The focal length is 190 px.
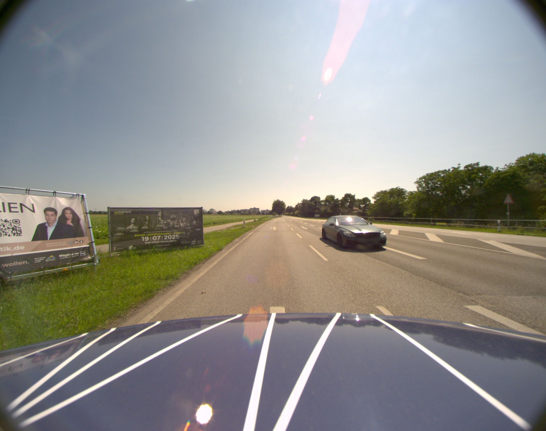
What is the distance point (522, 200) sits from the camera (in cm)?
3731

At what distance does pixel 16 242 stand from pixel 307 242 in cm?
1035

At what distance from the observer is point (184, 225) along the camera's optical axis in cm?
848

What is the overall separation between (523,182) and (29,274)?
209 feet

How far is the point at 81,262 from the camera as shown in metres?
4.71

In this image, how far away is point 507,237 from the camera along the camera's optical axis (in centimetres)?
1310

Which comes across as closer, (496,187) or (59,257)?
(59,257)

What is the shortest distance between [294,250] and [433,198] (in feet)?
188

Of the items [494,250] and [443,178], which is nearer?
[494,250]

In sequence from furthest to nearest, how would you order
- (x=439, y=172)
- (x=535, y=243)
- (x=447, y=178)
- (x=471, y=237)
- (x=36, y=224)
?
(x=439, y=172)
(x=447, y=178)
(x=471, y=237)
(x=535, y=243)
(x=36, y=224)

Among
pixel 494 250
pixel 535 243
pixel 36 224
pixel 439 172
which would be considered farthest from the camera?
pixel 439 172

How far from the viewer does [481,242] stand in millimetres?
9867

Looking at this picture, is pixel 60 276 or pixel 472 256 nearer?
pixel 60 276

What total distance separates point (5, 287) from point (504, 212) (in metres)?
63.6

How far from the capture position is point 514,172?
38.8 m

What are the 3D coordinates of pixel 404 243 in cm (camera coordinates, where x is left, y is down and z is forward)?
(-674, 135, 988)

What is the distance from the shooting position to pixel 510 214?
3804 cm

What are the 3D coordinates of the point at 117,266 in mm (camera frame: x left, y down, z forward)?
(5009, 1572, 6135)

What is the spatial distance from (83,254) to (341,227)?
9946 mm

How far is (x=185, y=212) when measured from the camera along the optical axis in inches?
334

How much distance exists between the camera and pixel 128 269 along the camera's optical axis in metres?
6.12

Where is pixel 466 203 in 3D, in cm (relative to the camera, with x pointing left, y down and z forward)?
(-4729, -341, 4723)

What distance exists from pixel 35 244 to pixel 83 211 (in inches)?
51.5
